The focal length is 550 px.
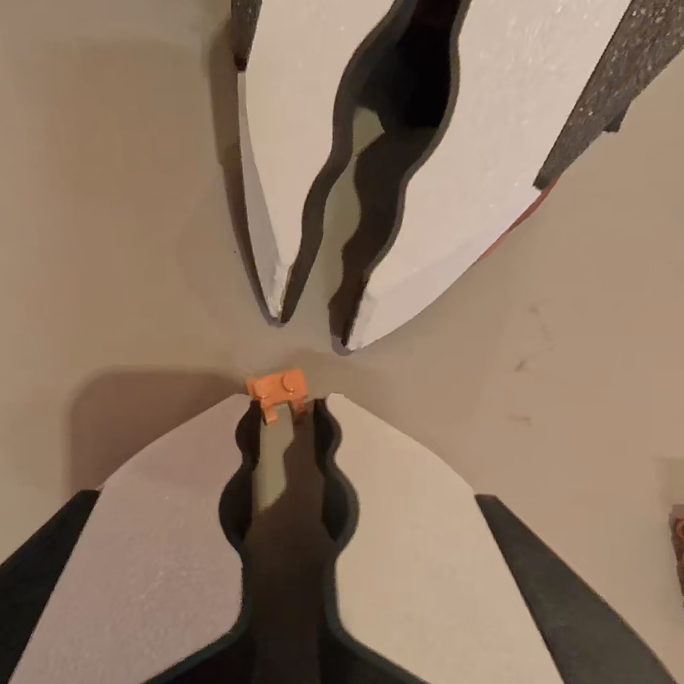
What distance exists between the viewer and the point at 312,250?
0.147m

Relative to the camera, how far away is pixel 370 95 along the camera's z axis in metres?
0.195

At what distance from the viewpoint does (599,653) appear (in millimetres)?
67

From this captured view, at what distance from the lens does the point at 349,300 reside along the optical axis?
0.166m

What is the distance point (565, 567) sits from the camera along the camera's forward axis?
0.081 m

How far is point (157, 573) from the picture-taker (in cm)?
7.2

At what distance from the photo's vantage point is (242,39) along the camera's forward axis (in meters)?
0.128

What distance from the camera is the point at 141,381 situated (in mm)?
144

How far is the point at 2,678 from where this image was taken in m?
0.055
